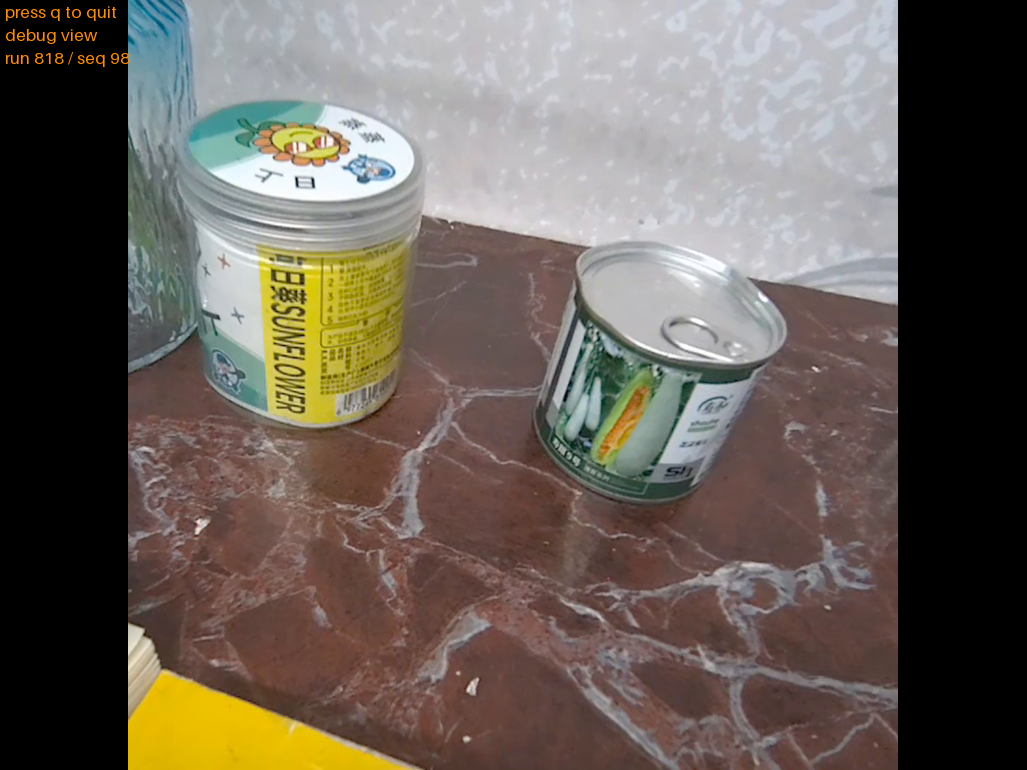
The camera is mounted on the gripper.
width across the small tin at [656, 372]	2.7 inches.
